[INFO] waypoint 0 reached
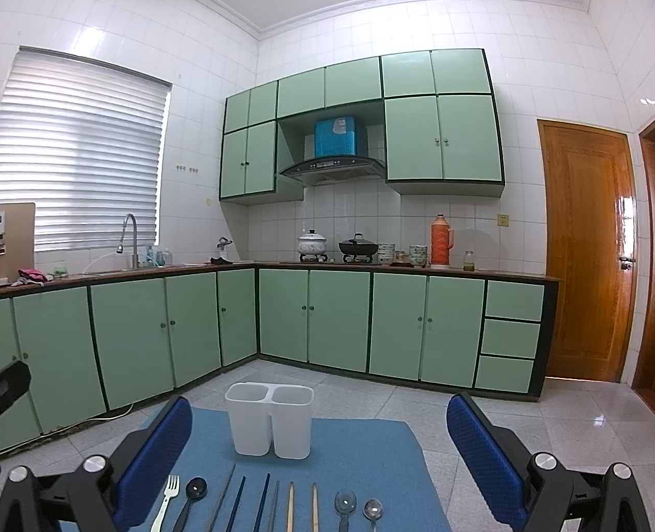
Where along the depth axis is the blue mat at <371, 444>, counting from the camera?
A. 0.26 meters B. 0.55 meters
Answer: B. 0.55 meters
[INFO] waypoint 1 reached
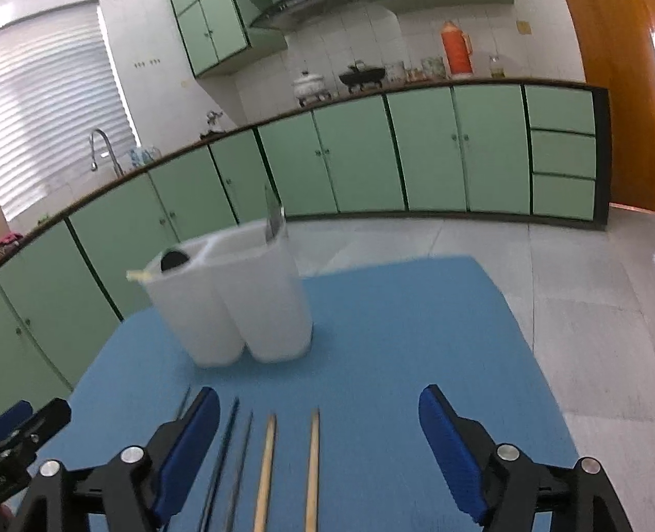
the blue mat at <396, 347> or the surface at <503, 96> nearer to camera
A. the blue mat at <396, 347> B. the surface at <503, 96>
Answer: A. the blue mat at <396, 347>
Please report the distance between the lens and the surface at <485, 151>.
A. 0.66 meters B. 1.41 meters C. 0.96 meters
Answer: B. 1.41 meters
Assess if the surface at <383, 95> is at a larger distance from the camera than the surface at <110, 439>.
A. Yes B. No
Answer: A. Yes
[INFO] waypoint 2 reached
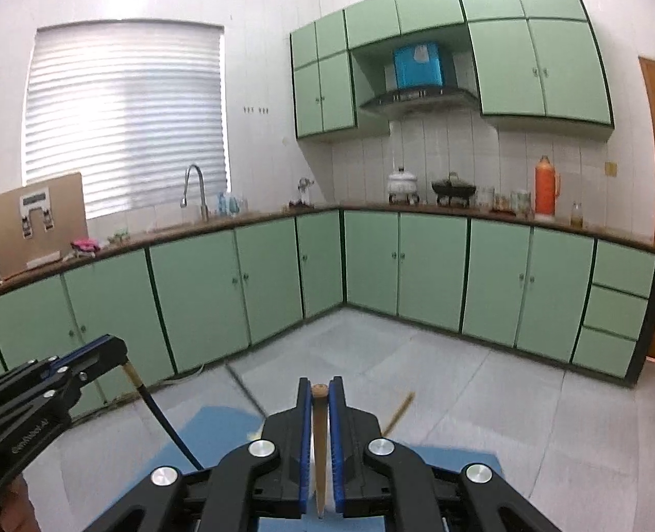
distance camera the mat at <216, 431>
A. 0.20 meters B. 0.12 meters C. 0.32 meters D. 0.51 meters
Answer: D. 0.51 meters
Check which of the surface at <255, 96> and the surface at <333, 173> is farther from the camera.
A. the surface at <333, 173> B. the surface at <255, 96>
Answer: A. the surface at <333, 173>
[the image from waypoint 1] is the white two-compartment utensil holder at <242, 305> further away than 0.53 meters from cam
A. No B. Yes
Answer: A. No
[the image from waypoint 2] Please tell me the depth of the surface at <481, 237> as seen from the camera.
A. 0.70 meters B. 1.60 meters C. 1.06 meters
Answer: B. 1.60 meters
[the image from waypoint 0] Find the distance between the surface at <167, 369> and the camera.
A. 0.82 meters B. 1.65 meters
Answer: B. 1.65 meters
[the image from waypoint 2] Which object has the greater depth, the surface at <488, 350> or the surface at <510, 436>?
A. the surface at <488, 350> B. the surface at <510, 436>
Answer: A. the surface at <488, 350>
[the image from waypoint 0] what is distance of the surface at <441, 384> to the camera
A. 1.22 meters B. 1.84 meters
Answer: B. 1.84 meters
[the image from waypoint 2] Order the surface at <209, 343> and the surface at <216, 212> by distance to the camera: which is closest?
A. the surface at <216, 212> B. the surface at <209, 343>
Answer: B. the surface at <209, 343>
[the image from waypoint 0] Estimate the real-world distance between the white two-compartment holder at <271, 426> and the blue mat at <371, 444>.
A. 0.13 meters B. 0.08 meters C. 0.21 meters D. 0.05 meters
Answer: C. 0.21 meters
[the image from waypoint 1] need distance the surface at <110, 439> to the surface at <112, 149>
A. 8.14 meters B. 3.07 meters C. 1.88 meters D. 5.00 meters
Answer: C. 1.88 meters
